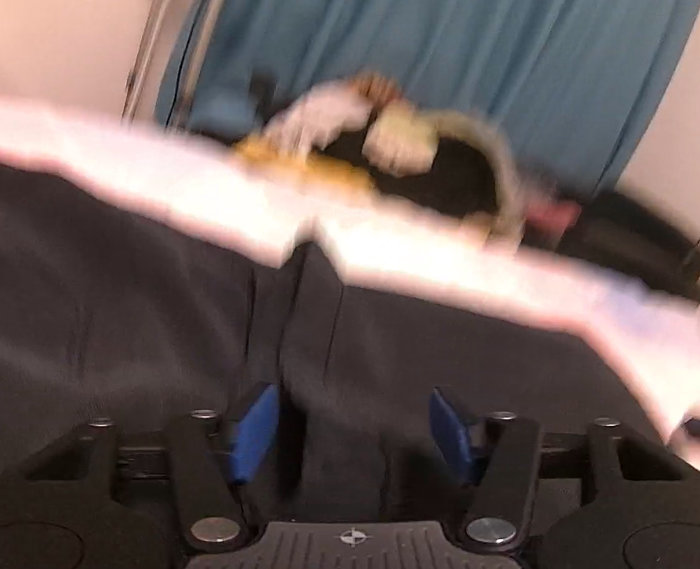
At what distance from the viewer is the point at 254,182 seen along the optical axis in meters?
0.450

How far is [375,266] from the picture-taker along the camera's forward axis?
0.407m

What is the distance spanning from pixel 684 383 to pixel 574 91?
139.5 cm

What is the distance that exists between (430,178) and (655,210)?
102.3cm

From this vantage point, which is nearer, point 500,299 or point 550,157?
point 500,299

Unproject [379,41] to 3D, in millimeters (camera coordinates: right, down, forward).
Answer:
(92, -754, 1318)

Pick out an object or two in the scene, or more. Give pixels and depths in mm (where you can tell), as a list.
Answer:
- dark charcoal trousers (47,314)
- white bed sheet (422,246): 479 mm

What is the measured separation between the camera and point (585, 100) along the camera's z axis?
1.513 meters

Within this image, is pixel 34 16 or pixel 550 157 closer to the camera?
pixel 34 16

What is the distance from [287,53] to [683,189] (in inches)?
58.47

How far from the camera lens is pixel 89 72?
3.952 ft

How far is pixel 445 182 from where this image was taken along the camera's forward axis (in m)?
1.046

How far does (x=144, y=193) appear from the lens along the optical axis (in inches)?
13.91

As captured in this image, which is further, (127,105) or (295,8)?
(295,8)

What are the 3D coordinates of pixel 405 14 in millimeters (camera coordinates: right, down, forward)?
(172, -839, 1278)

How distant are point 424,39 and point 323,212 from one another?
1.156 meters

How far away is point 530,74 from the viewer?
142.9 centimetres

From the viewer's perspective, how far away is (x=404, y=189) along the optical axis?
103.7cm
